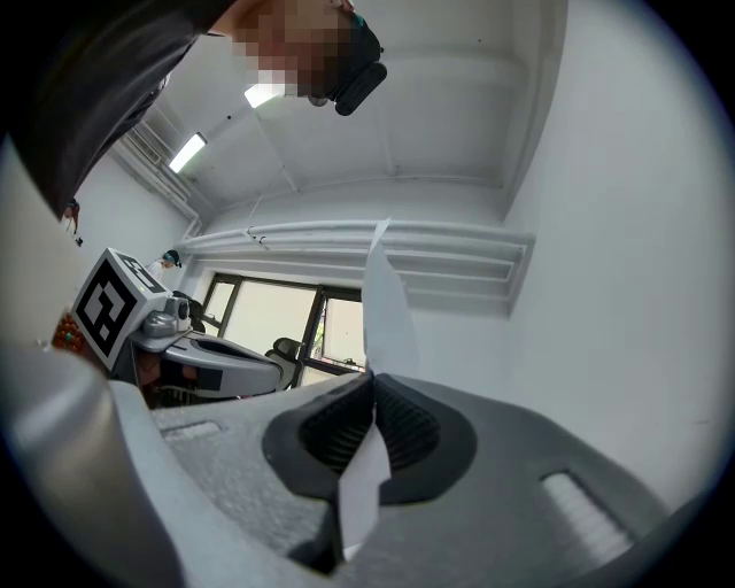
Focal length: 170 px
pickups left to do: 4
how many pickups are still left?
there are 4 pickups left to do.
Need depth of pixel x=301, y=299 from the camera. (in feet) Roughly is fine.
The camera is 7 ft from pixel x=301, y=299.
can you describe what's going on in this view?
a gripper with dark ribbed pads is holding a thin white piece of something in a white-walled room. another device with a black and white patterned cube on it sits off to the left, with windows behind. a person with a blurred face leans in from above, and other people are partly visible in the background.
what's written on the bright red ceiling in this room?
the ceiling isn't red, it's white, and i can't see any writing on it.
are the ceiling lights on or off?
the ceiling lights look like they're on.
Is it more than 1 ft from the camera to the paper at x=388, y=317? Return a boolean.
false
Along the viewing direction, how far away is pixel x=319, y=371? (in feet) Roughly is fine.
6 ft or so.
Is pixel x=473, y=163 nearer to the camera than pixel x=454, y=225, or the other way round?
pixel x=454, y=225
